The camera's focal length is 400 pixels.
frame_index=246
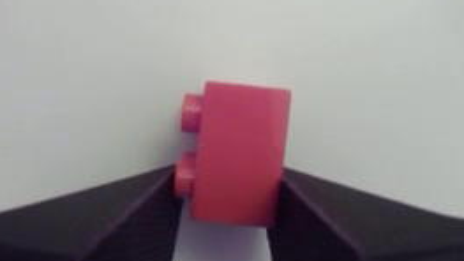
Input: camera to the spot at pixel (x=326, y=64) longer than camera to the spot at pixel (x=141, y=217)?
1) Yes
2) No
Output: 1) Yes
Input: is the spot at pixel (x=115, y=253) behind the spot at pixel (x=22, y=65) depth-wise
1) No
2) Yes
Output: 1) No
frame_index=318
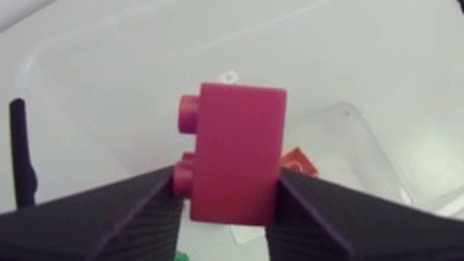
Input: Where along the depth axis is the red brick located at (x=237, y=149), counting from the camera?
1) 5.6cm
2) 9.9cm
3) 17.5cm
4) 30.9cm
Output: 2) 9.9cm
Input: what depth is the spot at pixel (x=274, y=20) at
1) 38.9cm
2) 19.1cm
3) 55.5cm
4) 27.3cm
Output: 4) 27.3cm
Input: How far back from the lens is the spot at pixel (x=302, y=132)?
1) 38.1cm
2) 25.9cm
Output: 1) 38.1cm
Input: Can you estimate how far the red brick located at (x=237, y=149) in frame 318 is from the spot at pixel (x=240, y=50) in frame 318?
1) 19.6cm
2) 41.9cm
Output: 1) 19.6cm
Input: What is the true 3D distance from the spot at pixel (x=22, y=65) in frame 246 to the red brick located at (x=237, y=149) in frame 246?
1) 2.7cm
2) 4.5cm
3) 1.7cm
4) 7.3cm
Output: 4) 7.3cm
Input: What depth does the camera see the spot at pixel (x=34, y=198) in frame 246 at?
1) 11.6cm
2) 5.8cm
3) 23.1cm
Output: 1) 11.6cm
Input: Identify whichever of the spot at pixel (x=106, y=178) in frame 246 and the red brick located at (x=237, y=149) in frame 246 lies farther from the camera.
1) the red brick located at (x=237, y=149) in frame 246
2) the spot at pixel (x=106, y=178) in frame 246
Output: 2) the spot at pixel (x=106, y=178) in frame 246
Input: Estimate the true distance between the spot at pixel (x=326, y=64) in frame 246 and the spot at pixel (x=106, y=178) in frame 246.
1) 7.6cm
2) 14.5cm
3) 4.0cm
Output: 1) 7.6cm
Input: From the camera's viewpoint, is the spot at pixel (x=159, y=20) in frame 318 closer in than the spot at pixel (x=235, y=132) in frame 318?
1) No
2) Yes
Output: 1) No
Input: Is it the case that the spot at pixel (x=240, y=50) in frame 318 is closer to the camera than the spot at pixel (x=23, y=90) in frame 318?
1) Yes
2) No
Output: 2) No
